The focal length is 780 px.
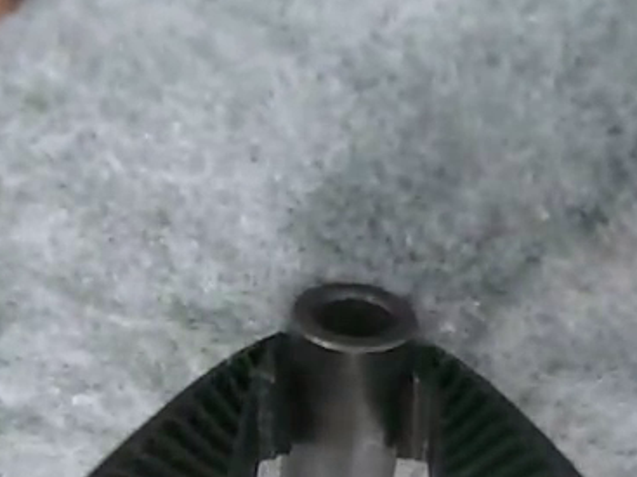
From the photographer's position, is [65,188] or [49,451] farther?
[49,451]

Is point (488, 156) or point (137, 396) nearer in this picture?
point (488, 156)

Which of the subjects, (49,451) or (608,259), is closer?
(608,259)

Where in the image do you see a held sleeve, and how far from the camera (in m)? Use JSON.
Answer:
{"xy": [342, 420], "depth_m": 0.111}

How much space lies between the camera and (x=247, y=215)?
11.7cm

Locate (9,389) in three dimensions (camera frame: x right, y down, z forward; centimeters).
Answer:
(-5.0, 2.5, 13.5)

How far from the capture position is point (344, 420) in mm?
111

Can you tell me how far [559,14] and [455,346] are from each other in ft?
0.172

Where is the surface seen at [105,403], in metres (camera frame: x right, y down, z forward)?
(-0.035, 0.027, 0.134)

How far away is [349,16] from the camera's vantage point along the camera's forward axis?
0.104 metres

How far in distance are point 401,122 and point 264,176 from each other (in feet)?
0.070

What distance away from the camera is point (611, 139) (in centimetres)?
10.6

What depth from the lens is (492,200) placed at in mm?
112

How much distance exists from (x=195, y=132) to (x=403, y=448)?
0.184 feet

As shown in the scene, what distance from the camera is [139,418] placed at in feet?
0.441

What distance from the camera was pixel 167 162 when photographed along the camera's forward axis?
0.115 meters

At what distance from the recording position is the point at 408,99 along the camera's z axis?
0.107m
